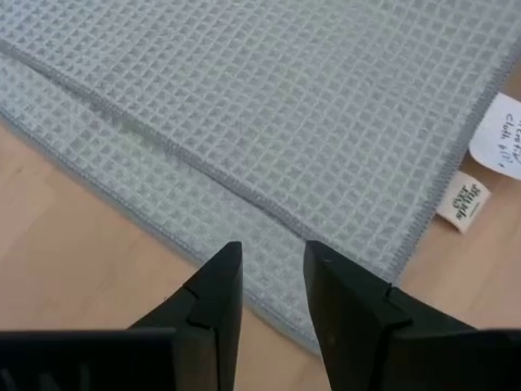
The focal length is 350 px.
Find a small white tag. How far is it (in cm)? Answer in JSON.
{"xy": [467, 194], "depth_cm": 17.3}
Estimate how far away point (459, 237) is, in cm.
16.7
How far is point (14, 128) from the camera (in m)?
0.18
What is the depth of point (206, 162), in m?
0.18
